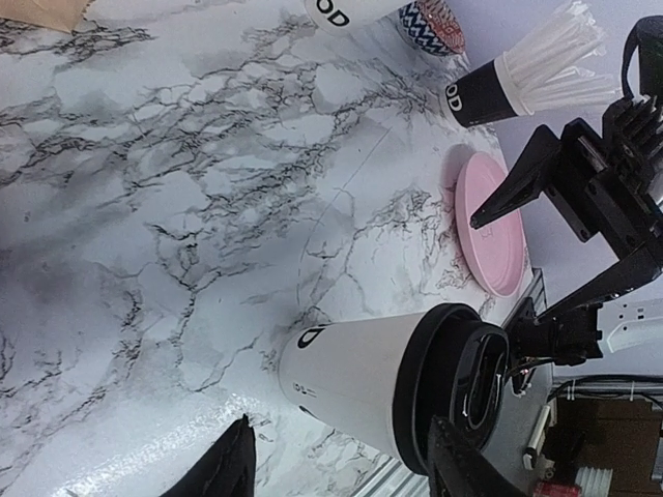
Please tell me how far I should go up or down in the gripper frame to center on the white cup at 337,16. Roughly is fine. Don't use digits. Answer: one hundred seventy-six millimetres up
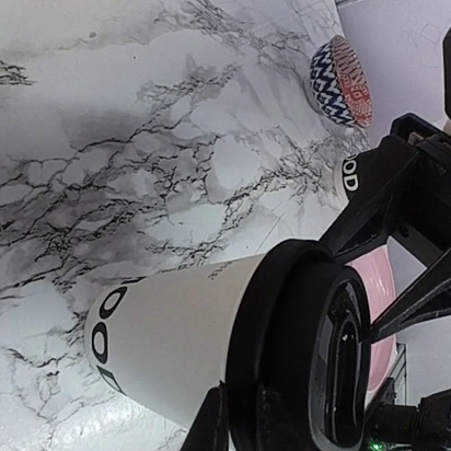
Please tell me how far I should go up or down in the gripper frame to center on the patterned bowl at 339,93. Roughly is fine. Don't use digits. Answer: forty-seven millimetres up
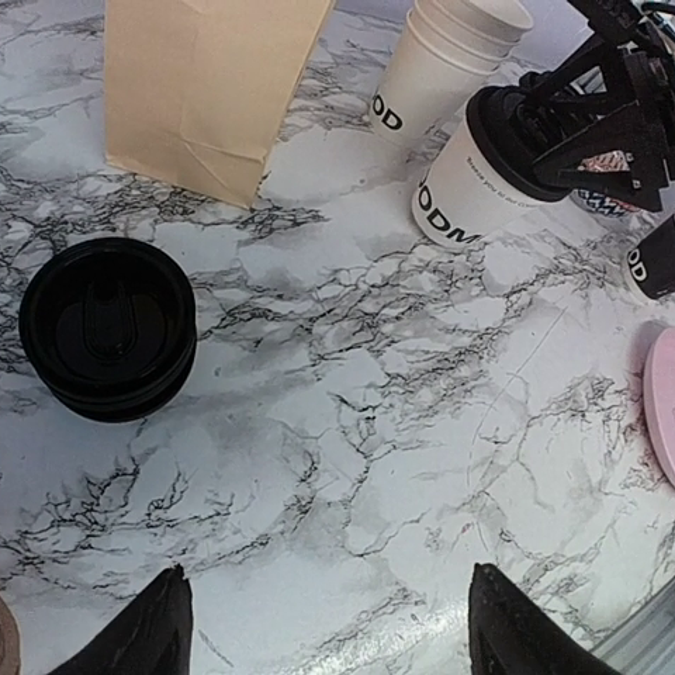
Please tell me how far I should go up or down in the gripper frame to center on the lidless white cup at 502,20. Roughly is fine. Don't use digits. Answer: one hundred eighty-four millimetres up
